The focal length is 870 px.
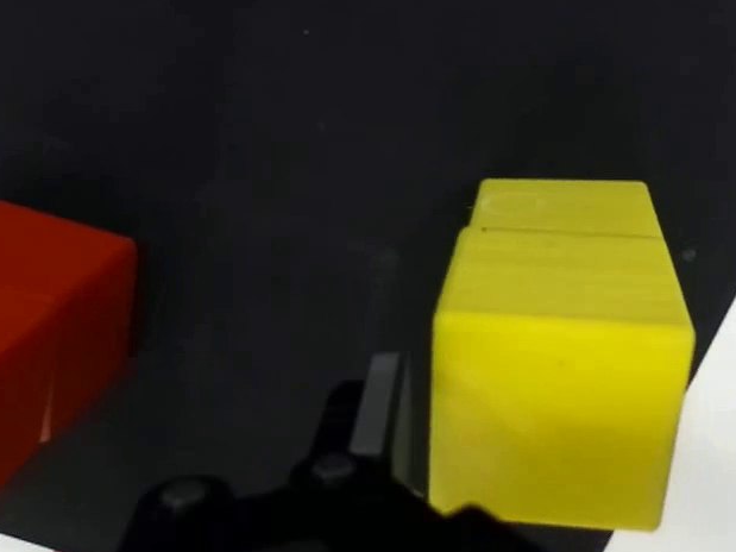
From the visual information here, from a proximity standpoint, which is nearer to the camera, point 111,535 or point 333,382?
point 333,382

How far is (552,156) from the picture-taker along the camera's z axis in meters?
0.261

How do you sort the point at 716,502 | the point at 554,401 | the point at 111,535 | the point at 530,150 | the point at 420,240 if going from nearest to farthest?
the point at 554,401, the point at 530,150, the point at 420,240, the point at 716,502, the point at 111,535

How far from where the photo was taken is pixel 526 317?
0.540 ft

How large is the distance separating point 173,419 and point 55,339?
9.4cm

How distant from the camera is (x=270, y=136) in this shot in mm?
277

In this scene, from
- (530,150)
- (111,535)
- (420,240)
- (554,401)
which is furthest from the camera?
(111,535)

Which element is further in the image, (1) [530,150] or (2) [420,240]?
(2) [420,240]

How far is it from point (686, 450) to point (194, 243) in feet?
0.609

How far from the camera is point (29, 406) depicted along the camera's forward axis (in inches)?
9.52

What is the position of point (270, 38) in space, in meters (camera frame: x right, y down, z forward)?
(-0.028, -0.070, 0.265)

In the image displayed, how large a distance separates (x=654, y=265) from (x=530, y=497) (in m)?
0.057

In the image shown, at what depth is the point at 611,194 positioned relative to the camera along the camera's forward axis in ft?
0.771

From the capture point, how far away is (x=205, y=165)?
0.940 feet

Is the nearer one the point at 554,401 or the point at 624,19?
the point at 554,401

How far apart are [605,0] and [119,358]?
196 millimetres

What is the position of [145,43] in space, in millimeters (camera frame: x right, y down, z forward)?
(-66, -70, 273)

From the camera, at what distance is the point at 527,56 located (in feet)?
0.821

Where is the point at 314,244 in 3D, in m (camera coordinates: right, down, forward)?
(-0.017, -0.010, 0.291)

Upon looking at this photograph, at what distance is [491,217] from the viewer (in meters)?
0.217

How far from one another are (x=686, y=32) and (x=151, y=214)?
178 millimetres

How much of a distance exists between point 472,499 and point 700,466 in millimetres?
154

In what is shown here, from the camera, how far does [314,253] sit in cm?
29.2
